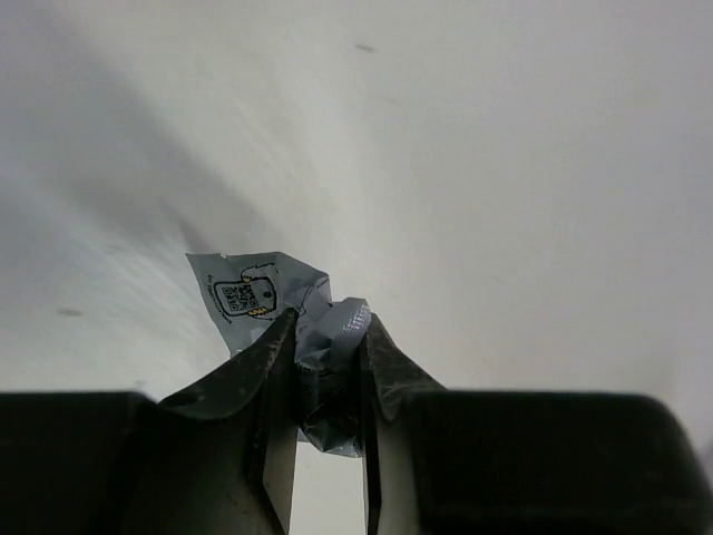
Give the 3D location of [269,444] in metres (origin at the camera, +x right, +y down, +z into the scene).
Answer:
(-0.014, 0.031, 0.078)

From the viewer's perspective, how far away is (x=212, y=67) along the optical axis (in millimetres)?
140

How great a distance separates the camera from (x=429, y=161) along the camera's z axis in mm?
196

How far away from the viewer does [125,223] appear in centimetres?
15.1

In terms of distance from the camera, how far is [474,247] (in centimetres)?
23.7

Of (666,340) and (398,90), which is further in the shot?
(666,340)

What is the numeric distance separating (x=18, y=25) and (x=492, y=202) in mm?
199

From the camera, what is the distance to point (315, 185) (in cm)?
17.7

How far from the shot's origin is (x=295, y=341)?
0.384 feet

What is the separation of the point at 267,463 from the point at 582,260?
10.91 inches

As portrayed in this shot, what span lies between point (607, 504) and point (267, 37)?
15.3 centimetres

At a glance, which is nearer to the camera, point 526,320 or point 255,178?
point 255,178

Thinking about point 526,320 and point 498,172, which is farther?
point 526,320

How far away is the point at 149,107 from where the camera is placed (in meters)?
0.14

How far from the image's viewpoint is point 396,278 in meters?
0.22

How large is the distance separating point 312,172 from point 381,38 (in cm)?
5.5

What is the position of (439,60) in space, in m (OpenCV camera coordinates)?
(0.036, -0.084, 0.174)

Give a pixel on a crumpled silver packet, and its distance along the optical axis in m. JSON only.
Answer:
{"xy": [251, 291], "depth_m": 0.149}
